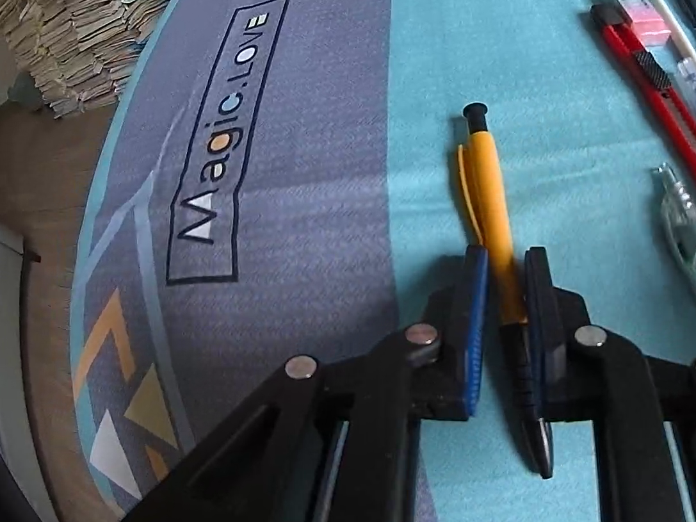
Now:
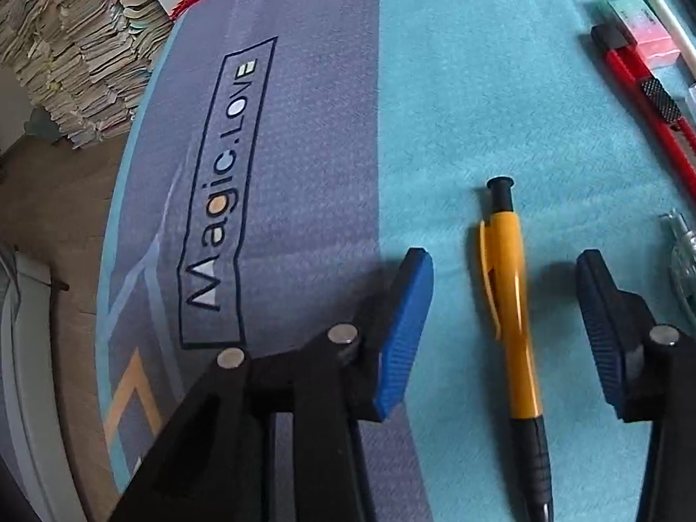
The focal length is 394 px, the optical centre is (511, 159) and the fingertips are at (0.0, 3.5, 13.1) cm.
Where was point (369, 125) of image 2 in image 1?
[380, 75]
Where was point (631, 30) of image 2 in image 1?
[626, 10]
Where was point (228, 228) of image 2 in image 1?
[230, 164]
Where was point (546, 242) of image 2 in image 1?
[546, 185]
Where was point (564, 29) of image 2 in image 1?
[565, 7]
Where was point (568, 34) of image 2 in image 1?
[569, 11]
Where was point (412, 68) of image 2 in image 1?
[422, 29]
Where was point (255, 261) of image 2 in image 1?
[256, 194]
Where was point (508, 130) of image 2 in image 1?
[512, 86]
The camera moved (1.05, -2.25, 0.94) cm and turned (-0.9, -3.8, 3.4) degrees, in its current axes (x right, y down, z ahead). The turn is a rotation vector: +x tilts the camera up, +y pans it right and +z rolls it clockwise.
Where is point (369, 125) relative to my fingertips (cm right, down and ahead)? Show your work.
In image 1: (380, 75)
Lens distortion: too large to triangulate
Estimated depth: about 15.6 cm
Right of the camera: about -5.9 cm
Down from the camera: about -1.4 cm
Offset = (right, down, depth) - fingertips = (-5.9, -1.4, 15.6) - (0.0, 3.5, 13.1) = (-5.9, -4.9, 2.5) cm
Would the fingertips close on that exact spot? no
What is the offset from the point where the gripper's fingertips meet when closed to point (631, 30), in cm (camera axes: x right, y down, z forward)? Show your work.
In image 1: (626, 10)
Lens distortion: too large to triangulate
Estimated depth: about 16.7 cm
Right of the camera: about 5.5 cm
Down from the camera: about -5.9 cm
Offset = (right, down, depth) - fingertips = (5.5, -5.9, 16.7) - (0.0, 3.5, 13.1) = (5.5, -9.4, 3.6) cm
Would the fingertips close on that exact spot? no
